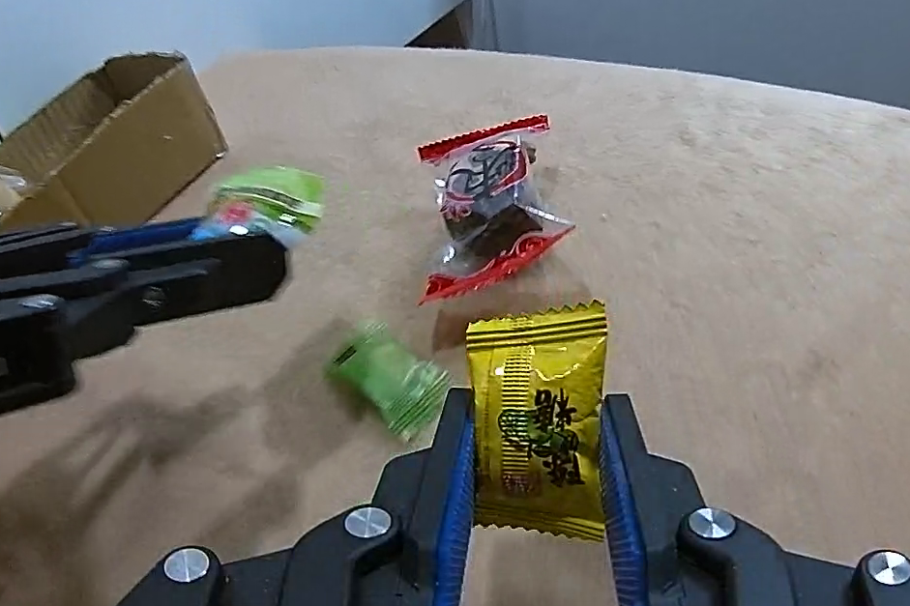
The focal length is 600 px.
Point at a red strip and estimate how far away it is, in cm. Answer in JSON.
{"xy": [432, 152], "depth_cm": 24.3}
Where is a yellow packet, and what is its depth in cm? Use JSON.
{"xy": [535, 370], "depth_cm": 11.3}
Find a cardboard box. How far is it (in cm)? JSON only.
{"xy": [110, 152], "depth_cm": 25.0}
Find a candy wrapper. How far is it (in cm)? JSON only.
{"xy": [497, 221], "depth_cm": 19.8}
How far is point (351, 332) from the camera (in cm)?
20.5
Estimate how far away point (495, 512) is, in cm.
11.0
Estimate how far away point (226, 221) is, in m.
0.153
